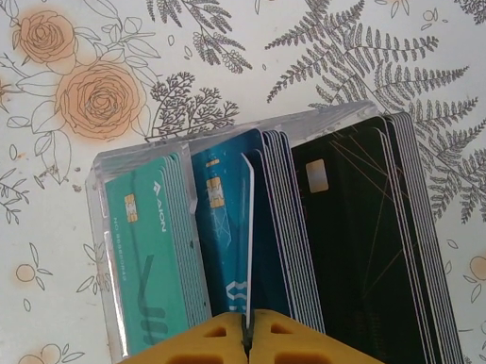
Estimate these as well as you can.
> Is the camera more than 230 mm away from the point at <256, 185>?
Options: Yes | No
No
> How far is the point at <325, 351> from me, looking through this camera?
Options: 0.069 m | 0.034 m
0.069 m
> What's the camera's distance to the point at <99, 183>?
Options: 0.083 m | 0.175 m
0.175 m
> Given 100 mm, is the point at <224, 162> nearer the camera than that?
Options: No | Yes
No
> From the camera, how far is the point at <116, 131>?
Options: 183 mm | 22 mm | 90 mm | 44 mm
183 mm
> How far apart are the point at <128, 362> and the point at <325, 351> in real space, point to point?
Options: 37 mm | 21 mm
37 mm
